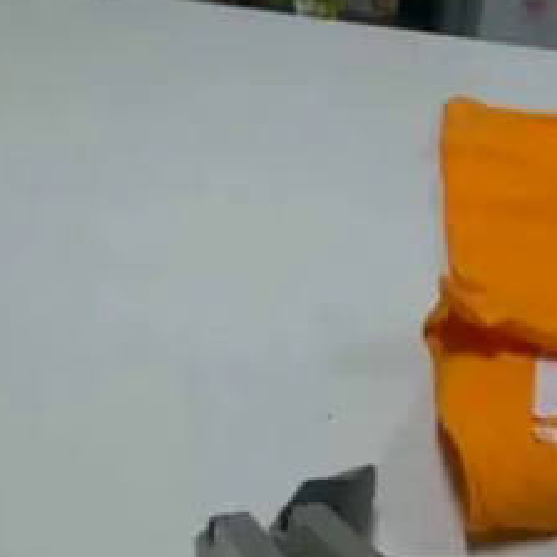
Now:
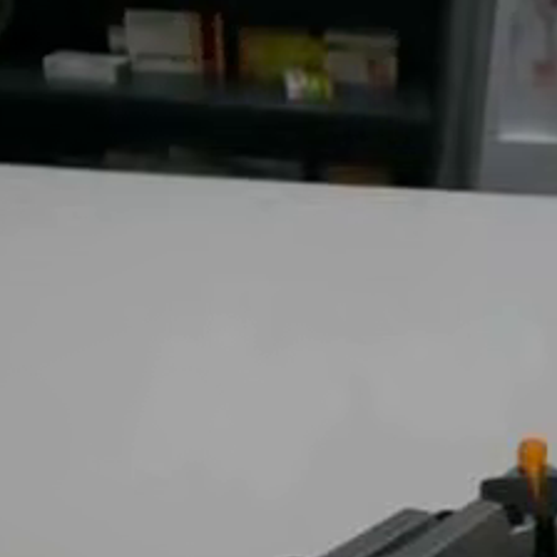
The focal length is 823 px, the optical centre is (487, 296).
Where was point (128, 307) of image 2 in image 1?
[190, 69]
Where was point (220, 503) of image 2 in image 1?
[258, 160]
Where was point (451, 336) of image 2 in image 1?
[419, 106]
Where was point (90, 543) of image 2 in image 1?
[177, 167]
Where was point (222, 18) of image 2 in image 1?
out of view
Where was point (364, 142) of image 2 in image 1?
hidden
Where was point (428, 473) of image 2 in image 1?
[396, 163]
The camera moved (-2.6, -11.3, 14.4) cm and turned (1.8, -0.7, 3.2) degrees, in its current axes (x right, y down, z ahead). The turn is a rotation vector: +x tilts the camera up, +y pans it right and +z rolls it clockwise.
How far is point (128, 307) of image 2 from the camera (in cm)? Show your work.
In image 1: (190, 69)
Lens distortion: small
Corrected for the turn = (190, 69) rotated by (-1.8, 0.7, -3.2) degrees = (192, 114)
Disparity in y = 114 - 307 = -193 px
Pixels from centre = 114 - 296 = -182 px
Depth = (focal length · move down - pixels from centre · move ahead) / disparity = (823 · (-11.3) - (-182) · 14.4) / (-193) = (-9299.9 - (-2620.8)) / (-193) = -6679.1 / (-193) = 34.6 cm
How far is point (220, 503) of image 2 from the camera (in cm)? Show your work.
In image 1: (258, 160)
Lens distortion: small
Corrected for the turn = (258, 160) rotated by (-1.8, 0.7, -3.2) degrees = (263, 199)
Disparity in y = 199 - 503 = -304 px
Pixels from centre = 199 - 296 = -97 px
Depth = (focal length · move down - pixels from centre · move ahead) / disparity = (823 · (-11.3) - (-97) · 14.4) / (-304) = (-9299.9 - (-1396.8)) / (-304) = -7903.1 / (-304) = 26.0 cm
